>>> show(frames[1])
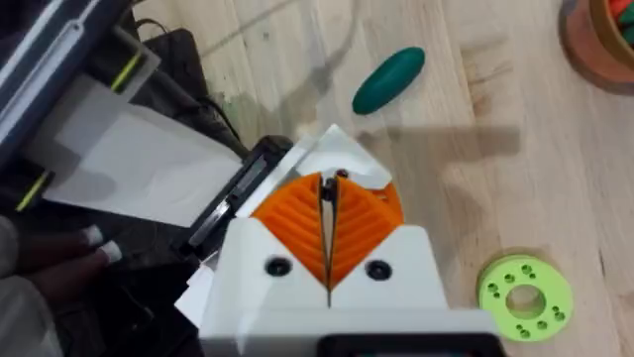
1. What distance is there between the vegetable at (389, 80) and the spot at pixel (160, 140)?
24.5 centimeters
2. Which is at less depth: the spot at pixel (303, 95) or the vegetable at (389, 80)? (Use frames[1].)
the vegetable at (389, 80)
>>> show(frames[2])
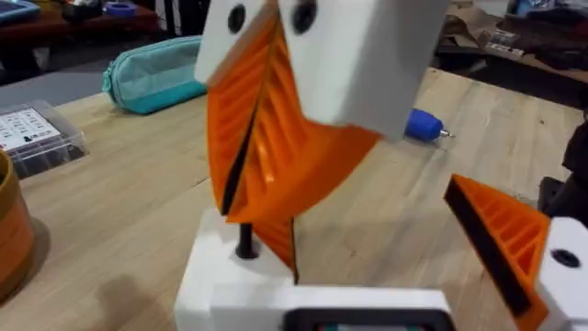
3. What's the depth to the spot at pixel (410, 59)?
10.8 centimeters
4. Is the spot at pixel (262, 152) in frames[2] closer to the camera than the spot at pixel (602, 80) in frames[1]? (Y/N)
Y
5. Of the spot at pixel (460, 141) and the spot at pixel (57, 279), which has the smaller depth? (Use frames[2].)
the spot at pixel (57, 279)
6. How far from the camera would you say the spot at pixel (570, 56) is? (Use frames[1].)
35.6 centimeters
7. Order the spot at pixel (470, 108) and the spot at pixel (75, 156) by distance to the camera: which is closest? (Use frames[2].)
the spot at pixel (75, 156)
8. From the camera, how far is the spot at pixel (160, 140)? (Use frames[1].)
18.3 centimeters
